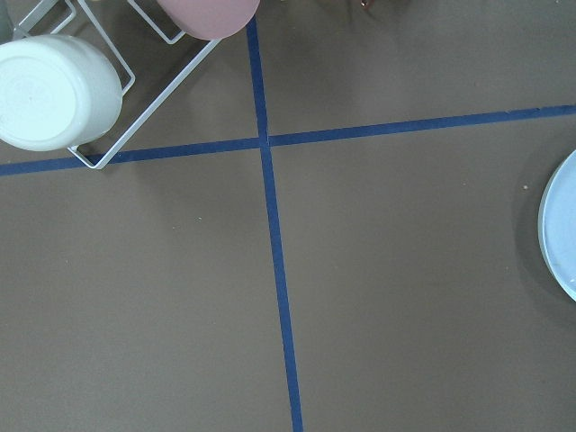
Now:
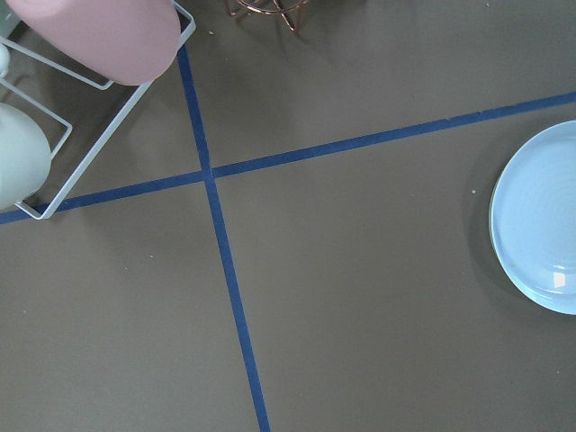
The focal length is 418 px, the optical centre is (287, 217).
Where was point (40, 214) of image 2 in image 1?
[93, 164]
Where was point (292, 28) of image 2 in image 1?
[363, 3]
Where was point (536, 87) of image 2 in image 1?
out of view
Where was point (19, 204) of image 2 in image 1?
[73, 150]
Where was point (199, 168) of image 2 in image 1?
[256, 135]
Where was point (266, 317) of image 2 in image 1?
[307, 291]
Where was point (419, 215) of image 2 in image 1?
[470, 205]
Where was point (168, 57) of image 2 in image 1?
[248, 12]
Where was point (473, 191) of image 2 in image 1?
[525, 187]
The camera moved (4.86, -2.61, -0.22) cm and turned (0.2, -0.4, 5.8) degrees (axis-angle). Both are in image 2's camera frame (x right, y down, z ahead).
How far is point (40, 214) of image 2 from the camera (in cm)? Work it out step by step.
Same point in image 1: (93, 164)
Lens distortion: small
Corrected for the turn = (93, 164) rotated by (-0.2, 0.4, -5.8) degrees = (92, 185)
Disparity in x = 92 - 40 = 52 px
Pixels from centre = 92 - 287 = -195 px
Depth = (focal length · move right - pixels from centre · move ahead) / disparity = (418 · 4.86 - (-195) · (-0.22)) / 52 = (2031.48 - 42.9) / 52 = 1988.58 / 52 = 38.2 cm
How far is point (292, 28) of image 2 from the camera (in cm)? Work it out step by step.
Same point in image 1: (363, 3)
Lens distortion: small
Corrected for the turn = (363, 3) rotated by (-0.2, 0.4, -5.8) degrees = (344, -2)
Disparity in x = 344 - 292 = 52 px
Pixels from centre = 344 - 287 = 57 px
Depth = (focal length · move right - pixels from centre · move ahead) / disparity = (418 · 4.86 - 57 · (-0.22)) / 52 = (2031.48 - (-12.54)) / 52 = 2044.02 / 52 = 39.3 cm
